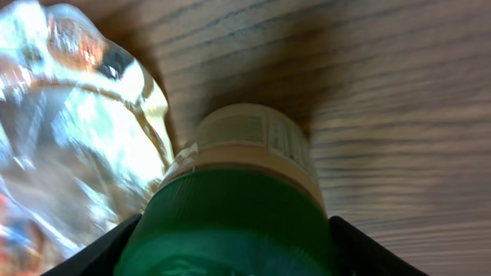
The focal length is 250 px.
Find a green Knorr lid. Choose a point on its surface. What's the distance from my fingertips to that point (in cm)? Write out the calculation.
Where the fingertips would meet: at (242, 228), depth ≈ 9.5 cm
Green Knorr lid: at (231, 223), depth ≈ 6.0 cm
Forward = object depth - fingertip depth = 6.0 - 9.5 = -3.5 cm
Right of the fingertips ≈ -0.3 cm
Down from the fingertips ≈ -1.4 cm
Total distance = √(forward² + right² + down²) = √((-3.5)² + (-0.3)² + (-1.4)²) = 3.8 cm
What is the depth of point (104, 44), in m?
0.122
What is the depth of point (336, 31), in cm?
11.2
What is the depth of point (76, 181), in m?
0.131
